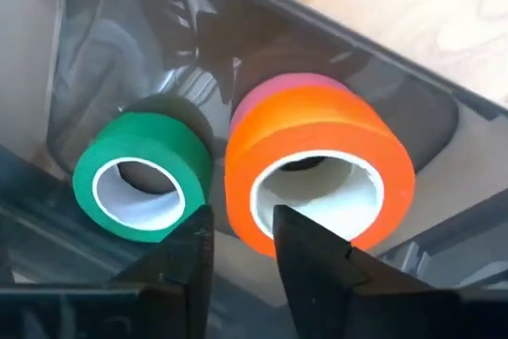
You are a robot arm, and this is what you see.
Sighting down the gripper, is the green tape roll near (x=147, y=139) within 20 millimeters of that line?
Answer: No.
Sighting down the gripper, is the orange roll near (x=311, y=121) within 20 millimeters of that line?
Answer: No.
Tell me how far into the scene the orange roll near (x=311, y=121) sits, measured from the camera. (in millimetres)
Answer: 100 millimeters.
How far must I push the gripper forward so the fingertips line up with the green tape roll near (x=147, y=139)? (in millimetres)
Answer: 29 millimeters.
